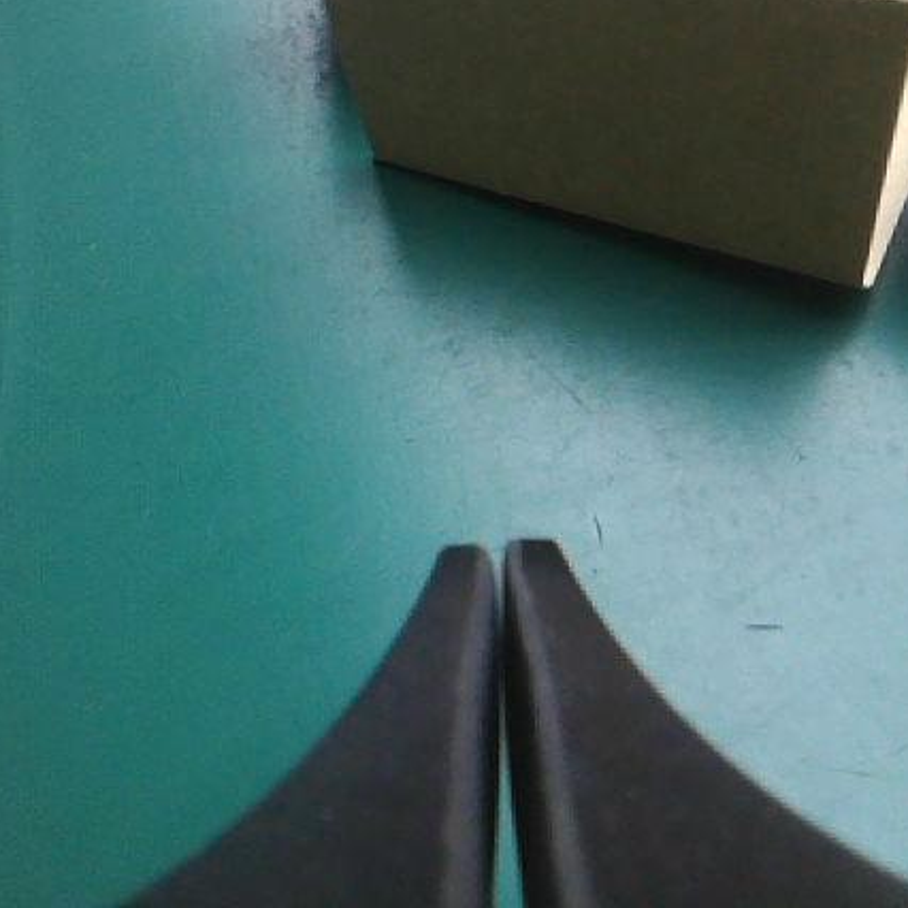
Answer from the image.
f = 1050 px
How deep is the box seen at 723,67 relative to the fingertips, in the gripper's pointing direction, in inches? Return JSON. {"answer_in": 7.1}
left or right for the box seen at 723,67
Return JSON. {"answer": "right"}
